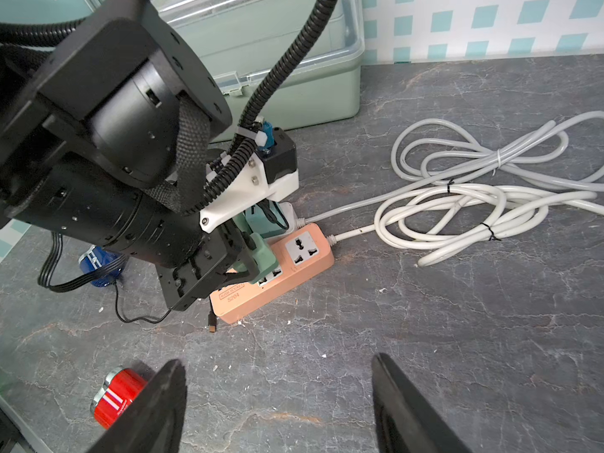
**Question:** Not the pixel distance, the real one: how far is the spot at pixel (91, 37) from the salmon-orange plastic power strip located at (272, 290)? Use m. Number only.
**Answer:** 0.280

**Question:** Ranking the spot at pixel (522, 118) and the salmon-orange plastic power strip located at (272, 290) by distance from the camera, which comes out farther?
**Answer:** spot at pixel (522, 118)

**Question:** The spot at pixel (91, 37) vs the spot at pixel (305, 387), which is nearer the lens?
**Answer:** spot at pixel (91, 37)

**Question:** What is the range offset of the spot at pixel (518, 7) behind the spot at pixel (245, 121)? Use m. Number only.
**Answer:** 0.277

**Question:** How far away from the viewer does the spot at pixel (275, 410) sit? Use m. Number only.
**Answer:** 0.297

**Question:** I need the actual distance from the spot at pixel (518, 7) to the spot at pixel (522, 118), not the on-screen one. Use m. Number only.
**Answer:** 0.191

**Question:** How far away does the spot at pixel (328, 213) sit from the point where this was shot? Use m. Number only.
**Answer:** 0.402

